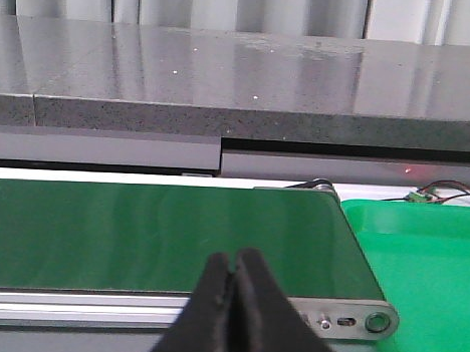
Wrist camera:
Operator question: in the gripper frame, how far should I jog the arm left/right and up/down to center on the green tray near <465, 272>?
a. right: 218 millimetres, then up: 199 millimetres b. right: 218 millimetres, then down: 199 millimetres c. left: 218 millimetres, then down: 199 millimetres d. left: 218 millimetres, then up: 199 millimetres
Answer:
b.
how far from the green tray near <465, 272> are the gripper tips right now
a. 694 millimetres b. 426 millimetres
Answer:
b.
